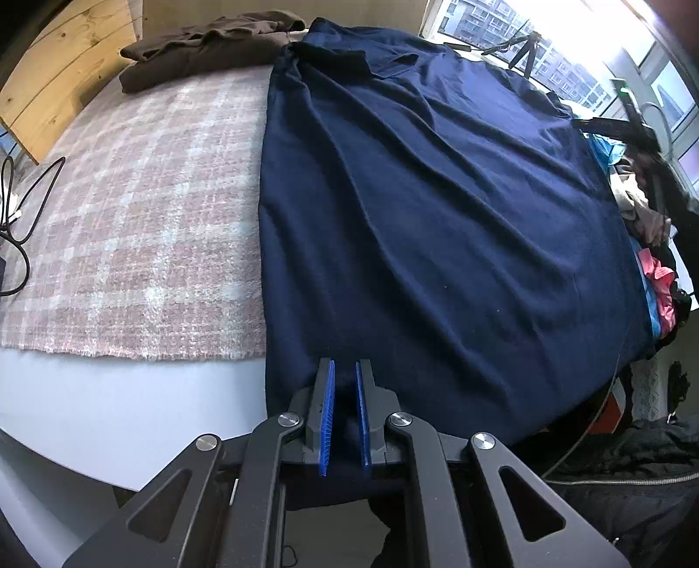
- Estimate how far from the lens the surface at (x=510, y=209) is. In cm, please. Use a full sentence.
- The camera is separated from the surface at (x=510, y=209) by 17.6 cm.
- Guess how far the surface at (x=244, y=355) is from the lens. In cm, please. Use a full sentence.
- The camera is separated from the surface at (x=244, y=355) by 12.8 cm.
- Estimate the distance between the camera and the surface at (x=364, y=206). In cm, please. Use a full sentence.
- The camera sees the surface at (x=364, y=206) at a depth of 15.2 cm.
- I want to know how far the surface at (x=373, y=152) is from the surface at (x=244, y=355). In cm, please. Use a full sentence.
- Between the surface at (x=373, y=152) and the surface at (x=244, y=355), the distance is 15.9 cm.
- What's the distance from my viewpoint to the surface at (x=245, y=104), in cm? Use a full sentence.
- In this image, the depth of the surface at (x=245, y=104) is roughly 19.7 cm.
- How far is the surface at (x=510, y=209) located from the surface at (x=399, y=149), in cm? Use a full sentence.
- The 3D distance between the surface at (x=510, y=209) and the surface at (x=399, y=149) comes to 9.8 cm.
